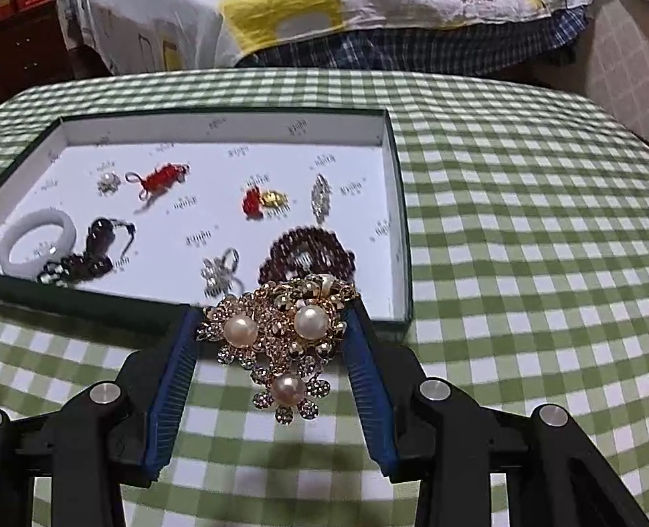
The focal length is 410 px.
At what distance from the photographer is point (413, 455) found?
0.224 feet

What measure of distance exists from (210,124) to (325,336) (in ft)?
0.953

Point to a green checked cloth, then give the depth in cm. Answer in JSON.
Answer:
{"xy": [533, 299], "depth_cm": 23.8}

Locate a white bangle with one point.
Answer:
(38, 243)

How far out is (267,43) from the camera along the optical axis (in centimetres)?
55.3

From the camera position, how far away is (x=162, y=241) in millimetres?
268

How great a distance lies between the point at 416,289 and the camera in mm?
246

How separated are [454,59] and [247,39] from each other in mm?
551

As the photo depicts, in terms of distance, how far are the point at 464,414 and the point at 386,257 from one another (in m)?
0.190

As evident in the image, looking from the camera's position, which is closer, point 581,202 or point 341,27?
point 581,202

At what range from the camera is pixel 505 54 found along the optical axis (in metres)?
0.971

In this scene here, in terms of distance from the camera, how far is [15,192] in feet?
0.946

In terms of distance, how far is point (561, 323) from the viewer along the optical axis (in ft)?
0.739

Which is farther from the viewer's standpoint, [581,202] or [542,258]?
[581,202]

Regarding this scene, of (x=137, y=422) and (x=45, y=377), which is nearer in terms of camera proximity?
(x=137, y=422)

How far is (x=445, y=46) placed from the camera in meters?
0.795

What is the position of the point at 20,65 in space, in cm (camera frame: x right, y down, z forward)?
(-156.2, -99.6, 150.7)

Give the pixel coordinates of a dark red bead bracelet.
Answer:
(309, 256)

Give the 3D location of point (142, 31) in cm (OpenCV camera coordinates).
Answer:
(-40.7, -52.5, 75.8)

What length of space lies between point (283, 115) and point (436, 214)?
0.504 feet
